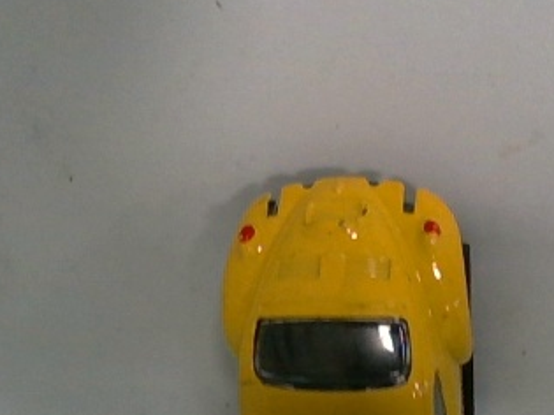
Going by depth from the camera, is the surface at 146,141 the nearer one relative to the surface at 542,0? (Y/N) -> N.
Kindly provide the distance between the surface at 377,95 and the surface at 542,0. (Unit: cm) -> 3.2
Judging from the image, how far is the surface at 206,60 from the surface at 146,141 in cm? -> 2.0
Camera-to-surface at 479,364 range in cm? -> 14.5
